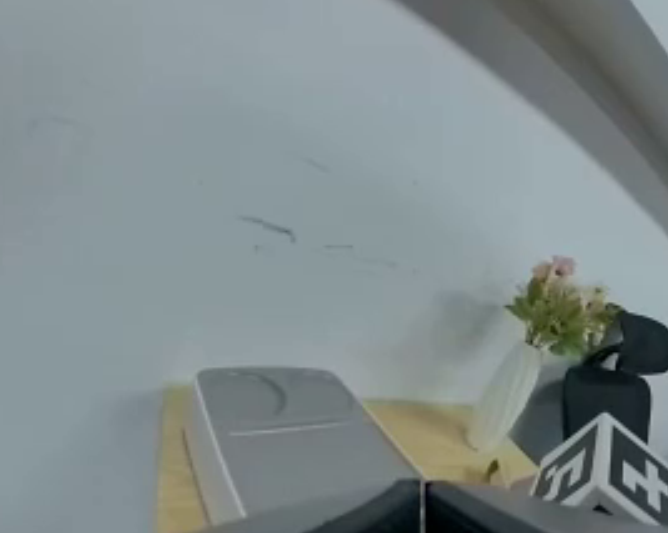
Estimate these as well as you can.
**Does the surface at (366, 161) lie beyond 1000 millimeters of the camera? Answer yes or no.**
No

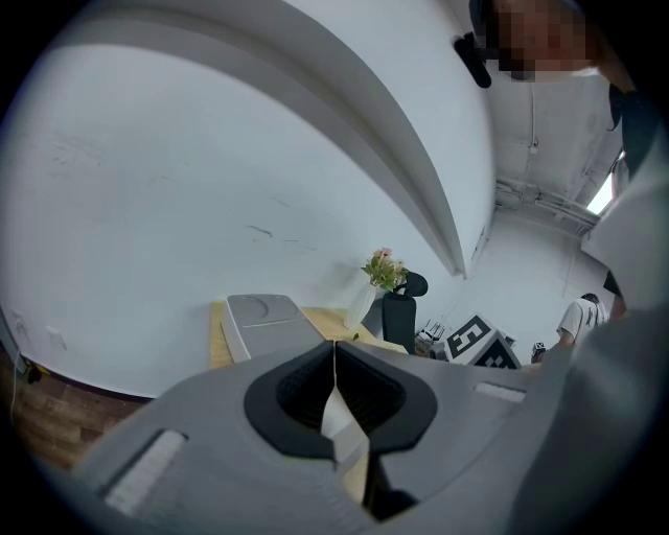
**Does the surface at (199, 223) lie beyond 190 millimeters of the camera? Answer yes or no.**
Yes

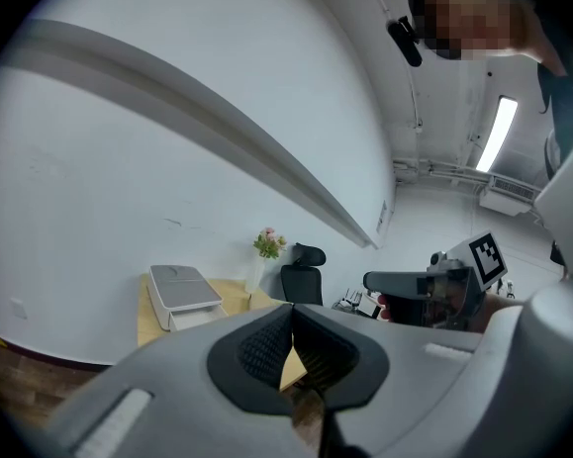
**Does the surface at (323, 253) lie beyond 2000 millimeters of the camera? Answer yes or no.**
No

